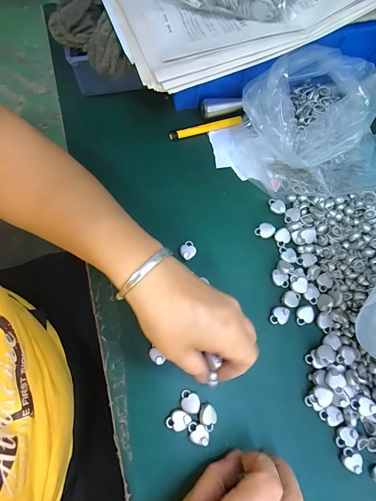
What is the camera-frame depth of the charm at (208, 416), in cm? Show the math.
Edges: (210, 404), (208, 431)
True size across the view: about 2.4 cm
Size in the image = sqrt((210 - 208)^2 + (431 - 404)^2) = 27 px
Focal length: about 290 px
Distance = focal length * true size / size in the image = 290 * 2.4 / 27 = 25.8 cm
